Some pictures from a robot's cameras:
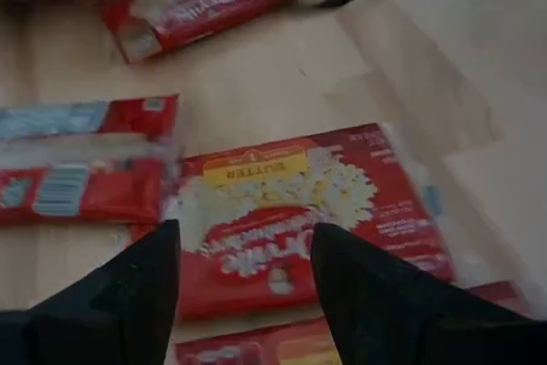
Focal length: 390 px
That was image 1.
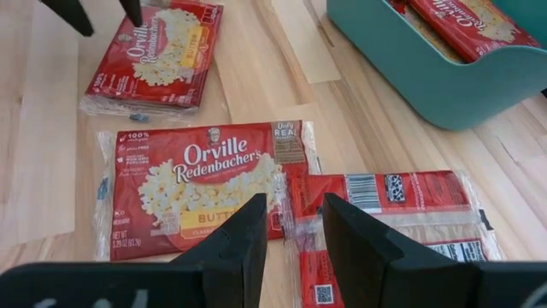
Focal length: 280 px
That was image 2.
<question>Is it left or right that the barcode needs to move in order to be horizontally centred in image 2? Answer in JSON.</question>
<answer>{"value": "left"}</answer>
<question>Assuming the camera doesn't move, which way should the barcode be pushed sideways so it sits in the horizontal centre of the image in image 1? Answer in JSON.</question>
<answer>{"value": "right"}</answer>
